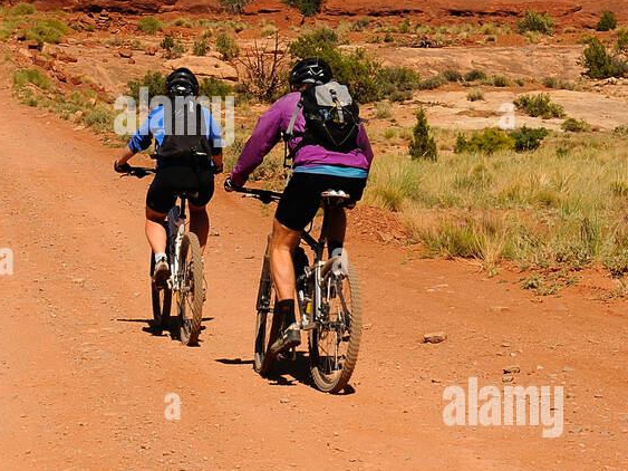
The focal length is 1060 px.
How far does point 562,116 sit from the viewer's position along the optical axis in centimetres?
2913

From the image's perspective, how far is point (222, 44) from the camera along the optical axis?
127 feet

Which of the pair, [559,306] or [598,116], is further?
[598,116]

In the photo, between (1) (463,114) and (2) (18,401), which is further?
(1) (463,114)

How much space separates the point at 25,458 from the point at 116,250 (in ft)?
21.0

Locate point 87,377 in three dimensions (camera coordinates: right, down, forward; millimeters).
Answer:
(-1567, 989, 7295)

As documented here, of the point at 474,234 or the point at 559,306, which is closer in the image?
the point at 559,306

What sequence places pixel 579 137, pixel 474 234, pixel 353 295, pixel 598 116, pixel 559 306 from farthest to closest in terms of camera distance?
pixel 598 116 → pixel 579 137 → pixel 474 234 → pixel 559 306 → pixel 353 295

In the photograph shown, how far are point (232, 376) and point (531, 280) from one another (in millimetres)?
4257

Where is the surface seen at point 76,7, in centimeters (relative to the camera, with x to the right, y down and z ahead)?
(-1082, -1043, 4719)

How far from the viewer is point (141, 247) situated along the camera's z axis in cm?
1229

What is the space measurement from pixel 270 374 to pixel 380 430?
1346 millimetres

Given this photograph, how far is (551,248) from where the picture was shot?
11.3m

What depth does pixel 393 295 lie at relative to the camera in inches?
414

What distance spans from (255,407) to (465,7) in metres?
50.4

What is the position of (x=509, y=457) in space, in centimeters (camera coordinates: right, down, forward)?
(103, 119, 600)

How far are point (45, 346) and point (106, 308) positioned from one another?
133 cm

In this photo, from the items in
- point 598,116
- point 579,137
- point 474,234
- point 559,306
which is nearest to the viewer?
point 559,306

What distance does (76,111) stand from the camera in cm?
2435

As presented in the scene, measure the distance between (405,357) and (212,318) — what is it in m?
1.89

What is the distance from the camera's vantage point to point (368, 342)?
8.69 m

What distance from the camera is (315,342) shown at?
723 centimetres

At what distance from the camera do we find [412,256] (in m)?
12.5
